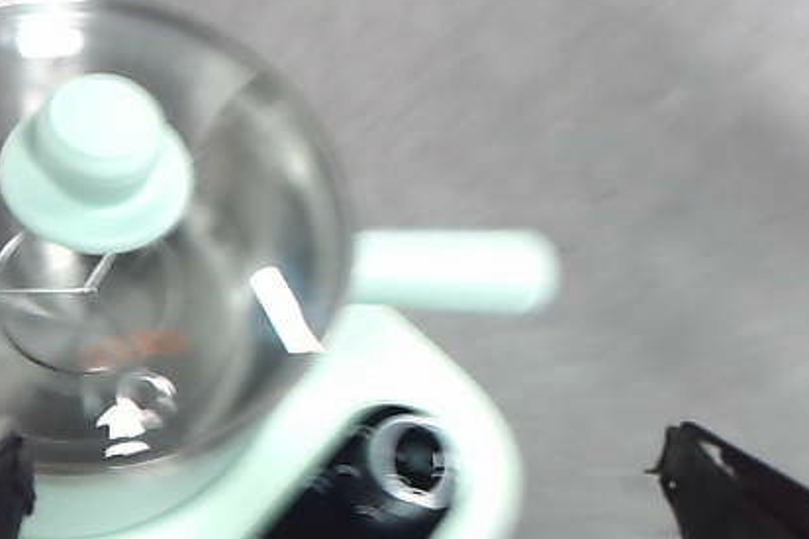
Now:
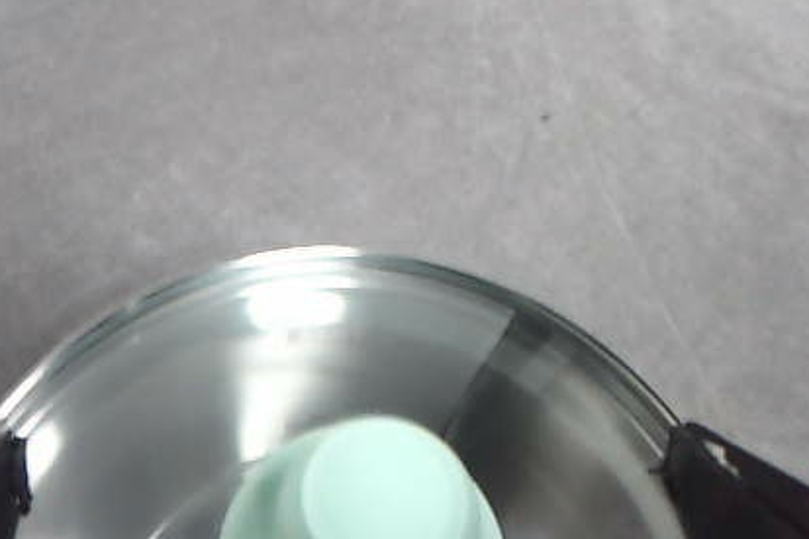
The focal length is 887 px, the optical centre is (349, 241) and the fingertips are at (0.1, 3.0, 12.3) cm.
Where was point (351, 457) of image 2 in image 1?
[84, 93]
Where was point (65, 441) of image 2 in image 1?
out of view
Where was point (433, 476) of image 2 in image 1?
[137, 106]
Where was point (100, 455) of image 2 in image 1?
out of view
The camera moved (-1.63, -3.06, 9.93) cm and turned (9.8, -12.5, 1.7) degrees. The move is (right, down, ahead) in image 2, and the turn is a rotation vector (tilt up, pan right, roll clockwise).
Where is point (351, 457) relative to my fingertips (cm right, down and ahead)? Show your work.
Match in image 1: (84, 93)
Lens distortion: small
With the camera's turn undone = (84, 93) rotated by (-9.8, 12.5, -1.7) degrees = (285, 254)
Parallax in y = 254 - 457 = -203 px
Pixels from centre = 254 - 241 = 13 px
Depth = (focal length * move down - pixels from centre * move ahead) / parallax = (887 * (-3.06) - 13 * 9.93) / (-203) = (-2714.22 - 129.09) / (-203) = -2843.31 / (-203) = 14.0 cm
Right of the camera = (x - centre x) * depth / focal length = (351 - 349) * 14.0 / 887 = 0.0 cm
Down from the camera = (y - centre y) * depth / focal length = (457 - 241) * 14.0 / 887 = 3.4 cm
From the fingertips = (right, down, depth) - fingertips = (0.0, 3.4, 14.0) - (0.1, 3.0, 12.3) = (-0.1, 0.4, 1.7) cm
Between the fingers? maybe
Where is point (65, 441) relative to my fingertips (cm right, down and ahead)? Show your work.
Match in image 1: out of view, so can't triangulate
Depth by eye: about 18.5 cm
Right of the camera = (x - centre x) * depth / focal length = (65 - 349) * 18.5 / 887 = -5.9 cm
Down from the camera = (y - centre y) * depth / focal length = (441 - 241) * 18.5 / 887 = 4.2 cm
From the fingertips = (right, down, depth) - fingertips = (-5.9, 4.2, 18.5) - (0.1, 3.0, 12.3) = (-6.0, 1.2, 6.2) cm
Between the fingers? no
